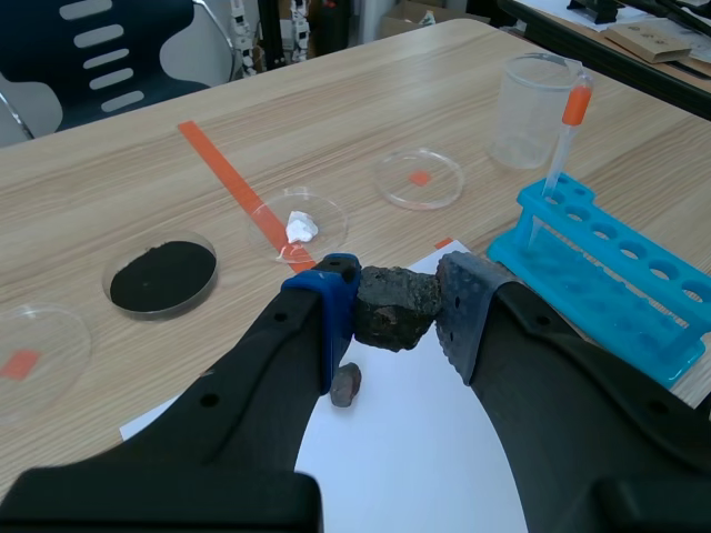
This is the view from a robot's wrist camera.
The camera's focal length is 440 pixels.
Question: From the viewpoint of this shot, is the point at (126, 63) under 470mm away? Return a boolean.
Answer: false

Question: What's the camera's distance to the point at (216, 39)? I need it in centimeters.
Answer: 176.7cm.

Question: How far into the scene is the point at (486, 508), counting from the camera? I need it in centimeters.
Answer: Depth: 24.9cm.

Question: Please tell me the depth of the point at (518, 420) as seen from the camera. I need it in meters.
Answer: Estimated at 0.105m.

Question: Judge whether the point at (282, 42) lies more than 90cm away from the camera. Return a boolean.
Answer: true

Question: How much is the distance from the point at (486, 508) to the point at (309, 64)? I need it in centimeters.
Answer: About 57.9cm apart.

